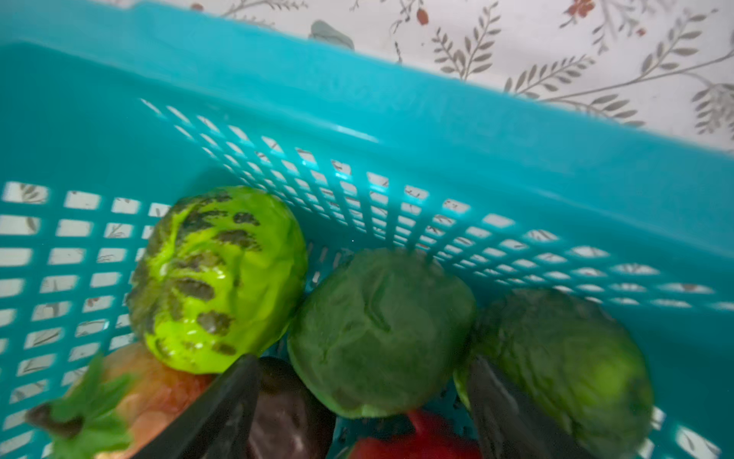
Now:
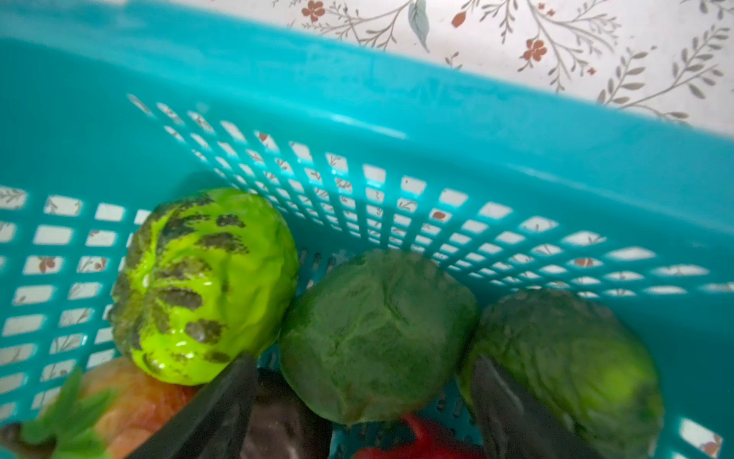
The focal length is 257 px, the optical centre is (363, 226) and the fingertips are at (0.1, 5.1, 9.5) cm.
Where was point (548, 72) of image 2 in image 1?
[592, 31]
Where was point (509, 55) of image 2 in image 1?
[550, 10]
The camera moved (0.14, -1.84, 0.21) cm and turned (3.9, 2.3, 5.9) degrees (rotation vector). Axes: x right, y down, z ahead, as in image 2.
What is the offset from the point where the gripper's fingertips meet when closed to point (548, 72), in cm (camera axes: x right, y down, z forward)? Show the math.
Same point in image 1: (592, 31)
Lens distortion: small
Corrected for the turn = (592, 31) rotated by (-3.9, -2.3, -5.9) degrees = (545, 43)
Parallax in y = 43 - 72 = -29 px
Pixels from centre = 43 - 226 = -183 px
Depth = (focal length × move down - pixels from centre × move ahead) / parallax = (257 × (-1.84) - (-183) × 0.21) / (-29) = (-472.88 - (-38.43)) / (-29) = -434.45 / (-29) = 15.0 cm
Right of the camera ≈ 10.8 cm
Down from the camera ≈ -8.3 cm
Offset = (right, down, depth) - fingertips = (10.8, -8.3, 15.0) - (0.1, 5.1, 9.5) = (10.7, -13.4, 5.5) cm
Would the fingertips close on that exact spot? no
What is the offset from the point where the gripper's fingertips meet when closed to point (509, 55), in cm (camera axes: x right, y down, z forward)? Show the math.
Same point in image 1: (550, 10)
Lens distortion: small
Corrected for the turn = (550, 10) rotated by (-3.9, -2.3, -5.9) degrees = (505, 27)
Parallax in y = 27 - 55 = -28 px
Pixels from centre = 27 - 226 = -199 px
Depth = (focal length × move down - pixels from centre × move ahead) / parallax = (257 × (-1.84) - (-199) × 0.21) / (-28) = (-472.88 - (-41.79)) / (-28) = -431.09 / (-28) = 15.4 cm
Right of the camera ≈ 8.7 cm
Down from the camera ≈ -9.5 cm
Offset = (right, down, depth) - fingertips = (8.7, -9.5, 15.4) - (0.1, 5.1, 9.5) = (8.6, -14.6, 5.9) cm
Would the fingertips close on that exact spot? no
